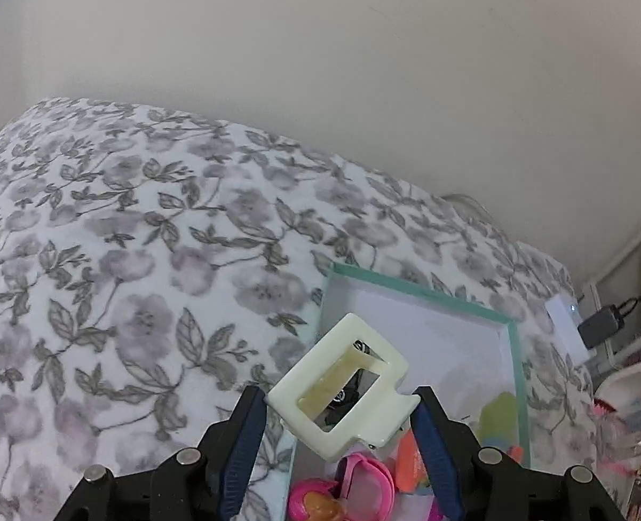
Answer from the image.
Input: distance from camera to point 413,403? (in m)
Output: 0.106 meters
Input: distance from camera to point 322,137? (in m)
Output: 0.537 meters
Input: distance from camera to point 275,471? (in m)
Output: 0.216 meters
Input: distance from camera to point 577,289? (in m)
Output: 0.563 meters
